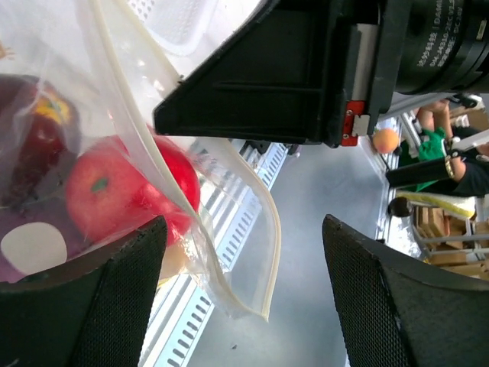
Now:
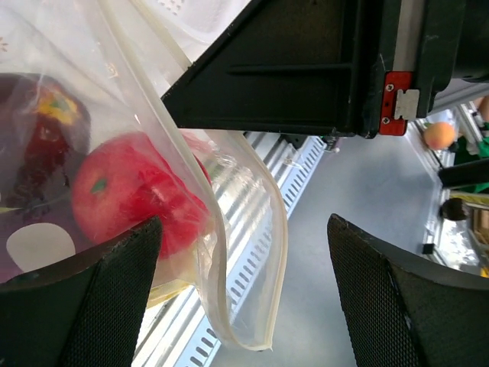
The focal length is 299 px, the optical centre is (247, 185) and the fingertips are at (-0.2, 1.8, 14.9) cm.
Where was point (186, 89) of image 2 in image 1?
[179, 102]
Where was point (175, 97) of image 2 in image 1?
[169, 109]
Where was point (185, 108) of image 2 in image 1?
[177, 118]
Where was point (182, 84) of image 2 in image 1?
[175, 98]
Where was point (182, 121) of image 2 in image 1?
[174, 129]
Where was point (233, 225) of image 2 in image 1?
[213, 214]
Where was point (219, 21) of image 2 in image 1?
[190, 34]
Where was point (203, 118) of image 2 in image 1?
[194, 127]
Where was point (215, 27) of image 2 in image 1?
[186, 39]
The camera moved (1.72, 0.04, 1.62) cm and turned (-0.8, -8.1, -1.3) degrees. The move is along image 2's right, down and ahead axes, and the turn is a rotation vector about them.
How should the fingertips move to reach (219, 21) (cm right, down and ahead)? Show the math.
In image 1: (190, 34)
Lens distortion: small
With the camera's turn undone = (190, 34) rotated by (0.8, 8.1, 1.3) degrees = (236, 30)
Shift in x = 236 − 219 = 17 px
Pixels from centre = 236 − 247 = -11 px
Depth = (focal length × move right − pixels from centre × move ahead) / shift = (299 × 1.72 − (-11) × 1.62) / 17 = (514.28 − (-17.82)) / 17 = 532.1 / 17 = 31.3 cm
Right of the camera = (x − centre x) × depth / focal length = (219 − 247) × 31.3 / 299 = -2.9 cm
Down from the camera = (y − centre y) × depth / focal length = (21 − 185) × 31.3 / 299 = -17.2 cm
Offset = (right, down, depth) − fingertips = (-2.9, -17.2, 31.3) − (-0.2, 1.8, 14.9) = (-2.7, -19.0, 16.4) cm
Between the fingers? no
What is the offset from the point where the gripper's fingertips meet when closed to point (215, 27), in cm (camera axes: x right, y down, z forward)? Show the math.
In image 1: (186, 39)
Lens distortion: small
With the camera's turn undone = (186, 39) rotated by (0.8, 8.1, 1.3) degrees = (232, 36)
Shift in x = 232 − 215 = 17 px
Pixels from centre = 232 − 247 = -15 px
Depth = (focal length × move right − pixels from centre × move ahead) / shift = (299 × 1.72 − (-15) × 1.62) / 17 = (514.28 − (-24.3)) / 17 = 538.58 / 17 = 31.7 cm
Right of the camera ≈ -3.4 cm
Down from the camera ≈ -17.0 cm
Offset = (right, down, depth) − fingertips = (-3.4, -17.0, 31.7) − (-0.2, 1.8, 14.9) = (-3.2, -18.8, 16.8) cm
Between the fingers? no
